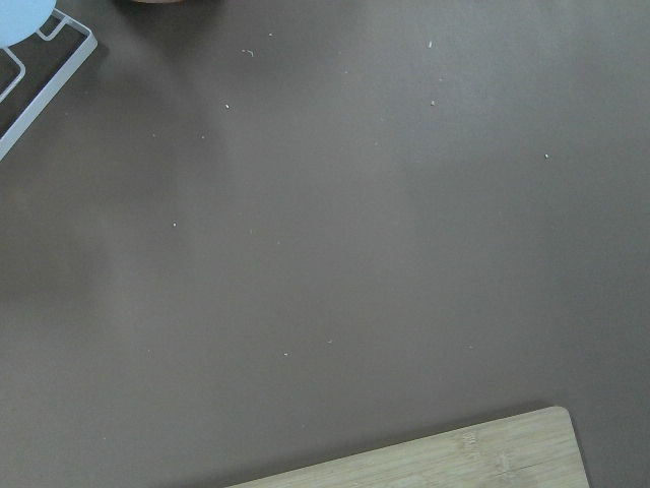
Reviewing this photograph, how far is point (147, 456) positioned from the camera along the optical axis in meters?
0.331

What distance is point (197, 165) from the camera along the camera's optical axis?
1.245ft

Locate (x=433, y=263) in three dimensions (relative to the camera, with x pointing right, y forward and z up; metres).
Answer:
(0.088, 0.385, -0.015)

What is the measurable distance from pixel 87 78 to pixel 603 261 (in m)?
0.457

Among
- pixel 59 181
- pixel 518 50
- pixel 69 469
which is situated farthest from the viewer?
pixel 518 50

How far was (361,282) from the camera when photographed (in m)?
0.375

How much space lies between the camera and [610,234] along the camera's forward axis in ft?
1.342

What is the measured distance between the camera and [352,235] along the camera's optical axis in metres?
0.382

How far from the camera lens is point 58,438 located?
12.89 inches

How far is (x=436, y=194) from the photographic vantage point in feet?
1.304

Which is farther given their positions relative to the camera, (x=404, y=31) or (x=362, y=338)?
(x=404, y=31)

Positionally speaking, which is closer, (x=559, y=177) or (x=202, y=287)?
(x=202, y=287)

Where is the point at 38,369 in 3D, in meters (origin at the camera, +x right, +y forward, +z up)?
(-0.205, 0.336, -0.088)

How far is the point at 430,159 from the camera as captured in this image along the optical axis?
1.323ft

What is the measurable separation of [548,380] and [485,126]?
8.64 inches

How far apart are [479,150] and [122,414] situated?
353 millimetres

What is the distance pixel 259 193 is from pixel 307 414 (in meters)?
0.174

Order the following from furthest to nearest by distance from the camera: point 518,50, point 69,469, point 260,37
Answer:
point 518,50, point 260,37, point 69,469

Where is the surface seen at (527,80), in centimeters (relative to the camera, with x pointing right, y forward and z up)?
(18.5, 43.0, 15.1)

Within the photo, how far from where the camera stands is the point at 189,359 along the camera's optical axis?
0.348 m

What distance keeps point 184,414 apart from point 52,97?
10.61 inches

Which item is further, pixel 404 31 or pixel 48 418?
pixel 404 31

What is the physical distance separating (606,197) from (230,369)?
0.353 meters
